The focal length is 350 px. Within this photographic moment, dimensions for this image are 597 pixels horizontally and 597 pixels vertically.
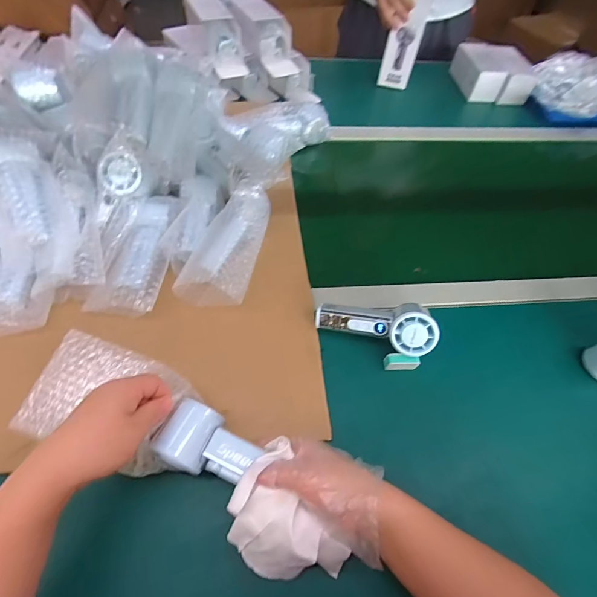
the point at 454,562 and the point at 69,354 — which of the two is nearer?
the point at 454,562

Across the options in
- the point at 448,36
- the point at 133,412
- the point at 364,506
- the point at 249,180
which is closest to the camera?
the point at 364,506

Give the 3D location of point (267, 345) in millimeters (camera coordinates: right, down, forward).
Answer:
(-40, 59, 446)

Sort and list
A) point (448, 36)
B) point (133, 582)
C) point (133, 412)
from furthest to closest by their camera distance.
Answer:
point (448, 36) > point (133, 582) > point (133, 412)

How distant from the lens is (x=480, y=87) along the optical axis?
856 mm

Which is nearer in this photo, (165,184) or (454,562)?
(454,562)

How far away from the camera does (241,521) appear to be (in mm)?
331

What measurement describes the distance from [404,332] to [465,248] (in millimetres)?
1040

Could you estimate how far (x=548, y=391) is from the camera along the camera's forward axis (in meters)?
0.510

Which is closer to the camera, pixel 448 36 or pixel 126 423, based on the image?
pixel 126 423

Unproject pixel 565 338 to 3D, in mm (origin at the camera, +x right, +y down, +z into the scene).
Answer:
(379, 56, 498)

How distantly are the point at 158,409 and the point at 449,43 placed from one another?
1214 mm

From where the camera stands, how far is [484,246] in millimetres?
1235

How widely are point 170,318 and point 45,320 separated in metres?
0.152

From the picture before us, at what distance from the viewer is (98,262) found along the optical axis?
451 millimetres

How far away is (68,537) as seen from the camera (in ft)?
1.186

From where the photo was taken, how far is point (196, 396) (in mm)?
383

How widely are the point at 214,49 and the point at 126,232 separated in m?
0.512

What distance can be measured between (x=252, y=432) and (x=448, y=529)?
20.9 centimetres

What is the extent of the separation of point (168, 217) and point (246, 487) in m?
0.377

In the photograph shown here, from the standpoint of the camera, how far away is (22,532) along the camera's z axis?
249mm

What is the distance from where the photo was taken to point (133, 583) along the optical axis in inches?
14.74

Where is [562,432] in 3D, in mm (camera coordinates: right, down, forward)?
(377, 191, 501)
